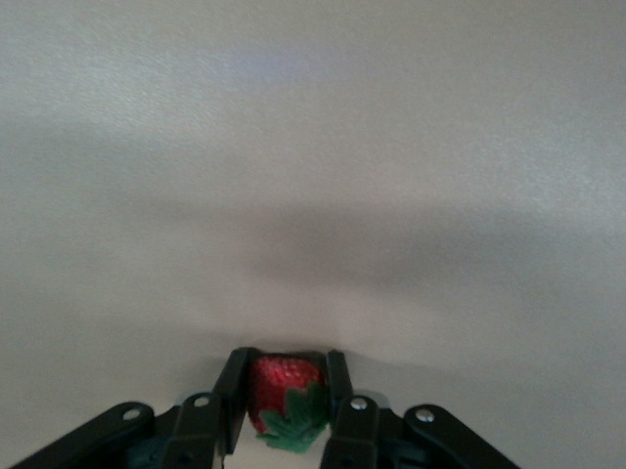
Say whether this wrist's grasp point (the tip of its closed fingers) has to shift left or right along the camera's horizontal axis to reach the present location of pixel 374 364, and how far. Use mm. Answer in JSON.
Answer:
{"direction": "right", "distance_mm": 35}

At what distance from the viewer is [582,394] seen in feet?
0.513

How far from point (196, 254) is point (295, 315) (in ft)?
0.148

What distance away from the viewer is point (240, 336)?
0.151 metres

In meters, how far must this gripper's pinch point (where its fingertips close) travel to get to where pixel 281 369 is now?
0.027

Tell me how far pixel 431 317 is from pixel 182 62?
13.3 cm

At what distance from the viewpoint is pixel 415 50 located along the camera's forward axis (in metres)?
0.131

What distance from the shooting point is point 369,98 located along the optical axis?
134mm

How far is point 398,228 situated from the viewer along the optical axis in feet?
0.469

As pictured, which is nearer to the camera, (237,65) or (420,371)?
(237,65)

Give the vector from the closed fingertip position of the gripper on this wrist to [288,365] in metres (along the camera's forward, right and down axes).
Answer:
(-0.024, 0.001, -0.012)

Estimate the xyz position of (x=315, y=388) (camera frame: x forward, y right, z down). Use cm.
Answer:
(13.6, 0.0, 5.5)

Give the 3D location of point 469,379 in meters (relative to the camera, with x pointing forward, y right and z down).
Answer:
(0.155, 0.064, 0.059)

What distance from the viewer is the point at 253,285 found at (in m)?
0.147

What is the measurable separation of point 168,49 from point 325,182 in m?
0.072

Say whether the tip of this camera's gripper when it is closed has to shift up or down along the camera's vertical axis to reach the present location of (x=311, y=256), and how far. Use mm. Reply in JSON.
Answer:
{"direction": "up", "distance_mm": 52}

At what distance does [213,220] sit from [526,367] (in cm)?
13.9

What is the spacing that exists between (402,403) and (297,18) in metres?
0.153

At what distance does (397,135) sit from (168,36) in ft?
0.286

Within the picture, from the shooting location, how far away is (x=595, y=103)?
13.5 cm

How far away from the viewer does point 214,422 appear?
10.8 cm

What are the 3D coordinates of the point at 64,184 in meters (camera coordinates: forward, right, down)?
(0.139, -0.093, -0.019)

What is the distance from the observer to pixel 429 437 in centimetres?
10.0

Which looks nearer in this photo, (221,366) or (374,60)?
(374,60)

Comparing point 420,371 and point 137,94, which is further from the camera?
point 420,371
